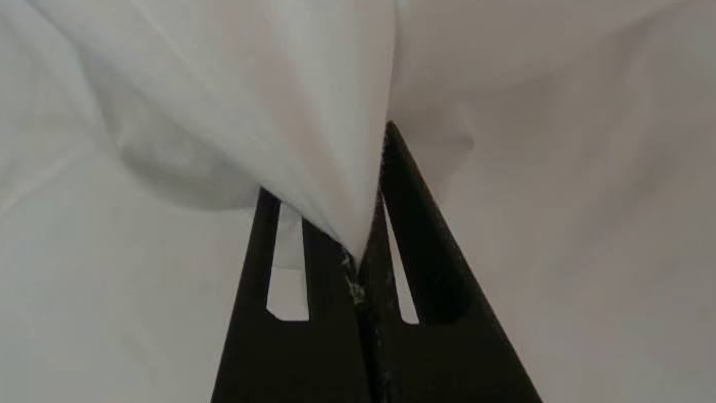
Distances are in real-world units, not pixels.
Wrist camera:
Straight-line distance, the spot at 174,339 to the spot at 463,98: 5 inches.
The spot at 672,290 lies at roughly 8 inches from the camera.
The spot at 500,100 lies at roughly 9 inches from the camera.
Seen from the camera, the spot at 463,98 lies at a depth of 9 inches.
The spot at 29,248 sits 9 inches from the camera.
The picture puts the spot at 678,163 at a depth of 8 inches.
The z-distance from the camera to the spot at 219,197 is 9 inches.
